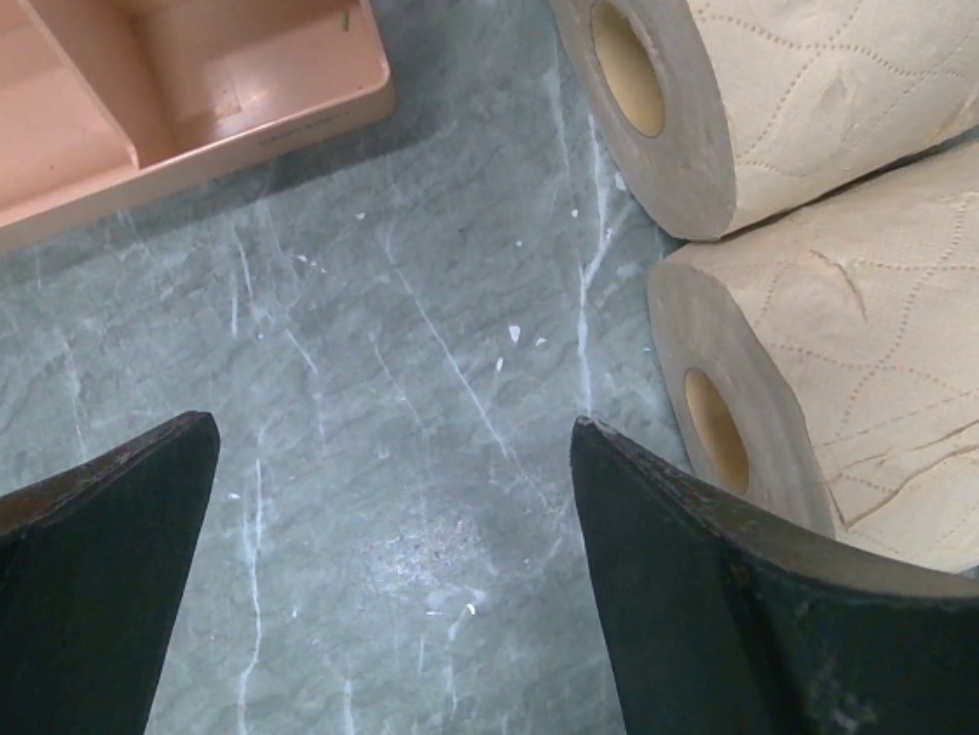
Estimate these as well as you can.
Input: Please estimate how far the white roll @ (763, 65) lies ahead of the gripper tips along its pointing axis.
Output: That'd be 60 mm.
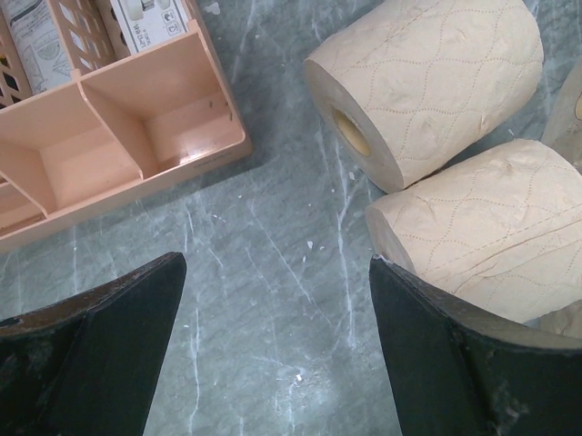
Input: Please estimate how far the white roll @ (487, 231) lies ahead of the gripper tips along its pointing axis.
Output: That'd be 38 mm.
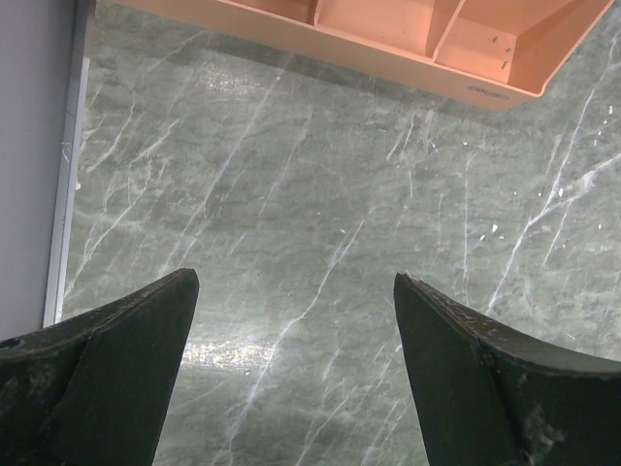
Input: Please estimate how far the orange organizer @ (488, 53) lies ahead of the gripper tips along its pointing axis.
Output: That'd be 216 mm.
